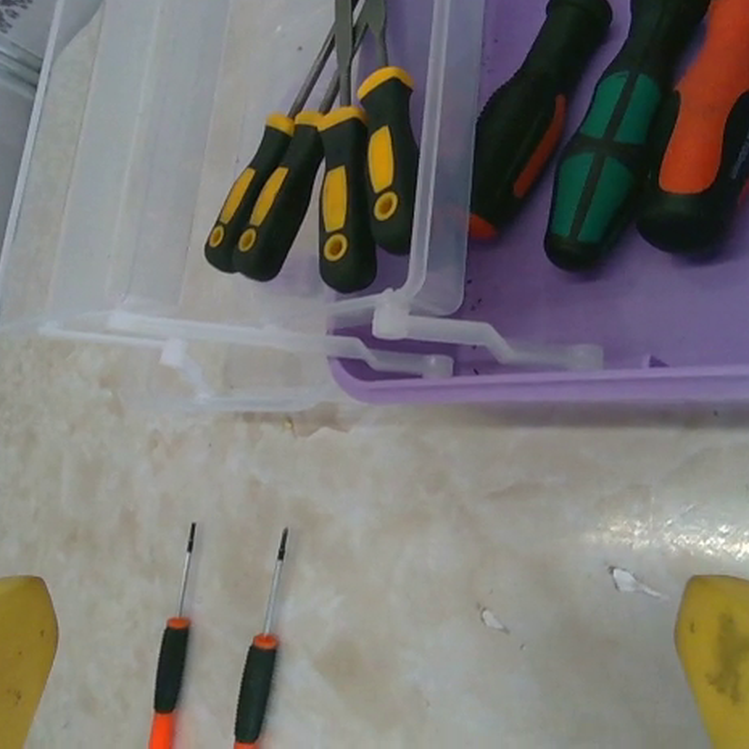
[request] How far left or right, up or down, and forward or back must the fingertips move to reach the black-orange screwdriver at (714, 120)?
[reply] 10.1 cm to the right, 5.9 cm up, 12.4 cm forward
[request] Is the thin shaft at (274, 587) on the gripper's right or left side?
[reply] left
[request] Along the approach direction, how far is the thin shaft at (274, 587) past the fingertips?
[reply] 15.7 cm
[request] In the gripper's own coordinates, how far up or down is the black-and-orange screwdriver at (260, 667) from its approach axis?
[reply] 17.5 cm down
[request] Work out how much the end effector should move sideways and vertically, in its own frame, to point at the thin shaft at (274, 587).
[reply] 4.2 cm to the left, 15.1 cm down
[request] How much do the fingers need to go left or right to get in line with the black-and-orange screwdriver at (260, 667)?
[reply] 4.7 cm to the left
